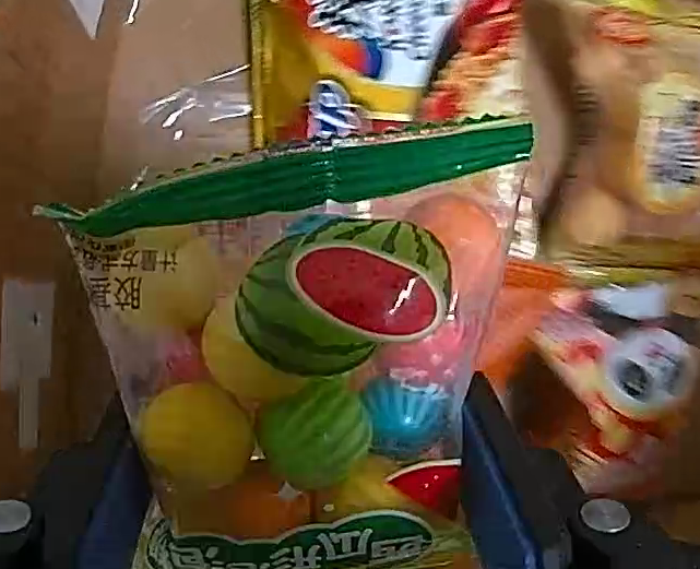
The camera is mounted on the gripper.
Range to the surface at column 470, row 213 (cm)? 9.0 centimetres
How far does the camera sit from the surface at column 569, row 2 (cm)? 22.9 centimetres
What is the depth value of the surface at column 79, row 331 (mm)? 216 millimetres
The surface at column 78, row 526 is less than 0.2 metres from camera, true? Yes
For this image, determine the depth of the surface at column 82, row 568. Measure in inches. 2.8 inches
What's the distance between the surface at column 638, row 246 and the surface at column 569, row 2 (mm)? 95 millimetres
